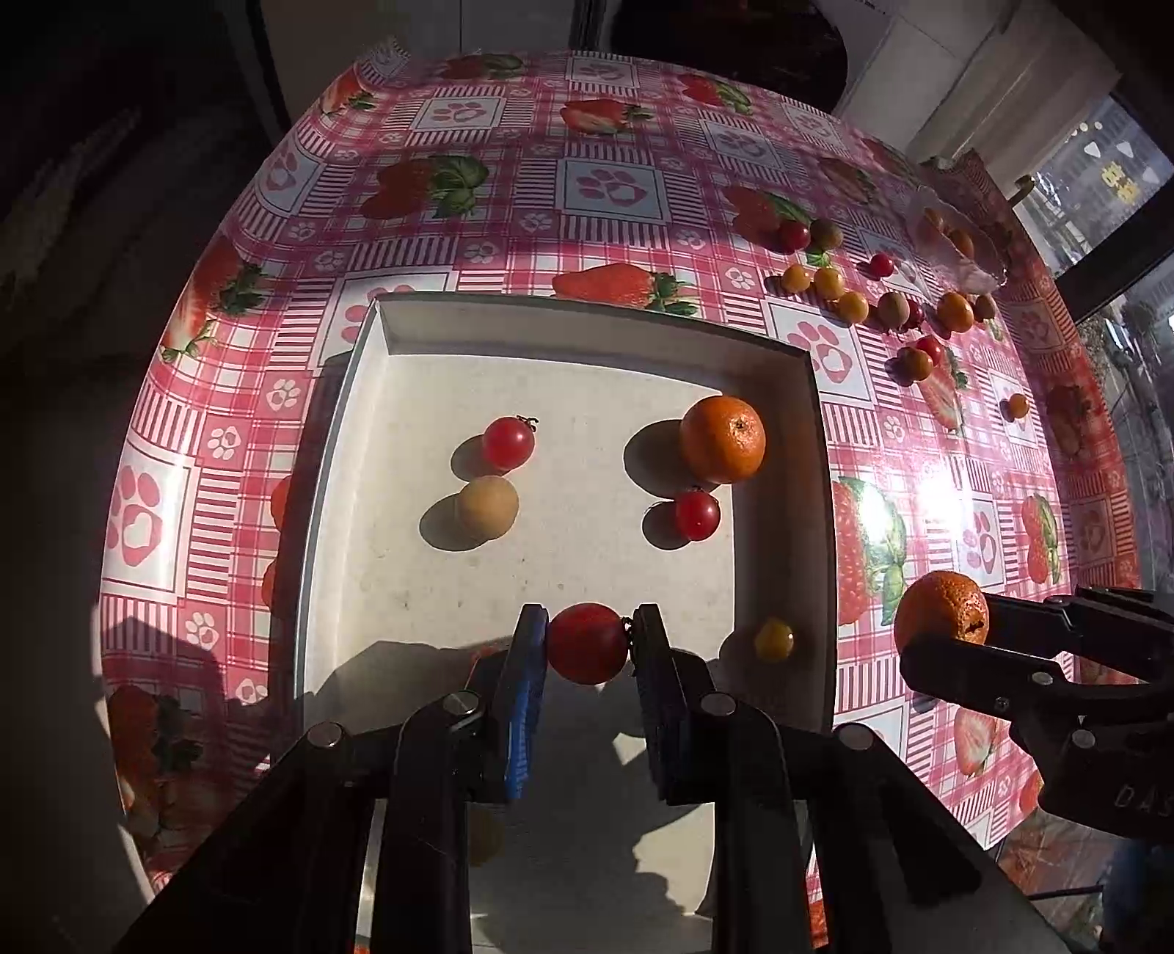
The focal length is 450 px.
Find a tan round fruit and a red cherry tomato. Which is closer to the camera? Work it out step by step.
Tan round fruit: pixel (486, 508), depth: about 16.9 cm
Red cherry tomato: pixel (588, 644), depth: about 11.2 cm
Compare the depths: 11.2 < 16.9
Closer to the camera: red cherry tomato
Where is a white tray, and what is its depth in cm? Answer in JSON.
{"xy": [800, 456], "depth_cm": 20.1}
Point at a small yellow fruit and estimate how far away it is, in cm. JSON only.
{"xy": [775, 641], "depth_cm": 17.5}
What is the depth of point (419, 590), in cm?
17.9
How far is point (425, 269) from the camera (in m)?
0.224
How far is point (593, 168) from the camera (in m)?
0.264
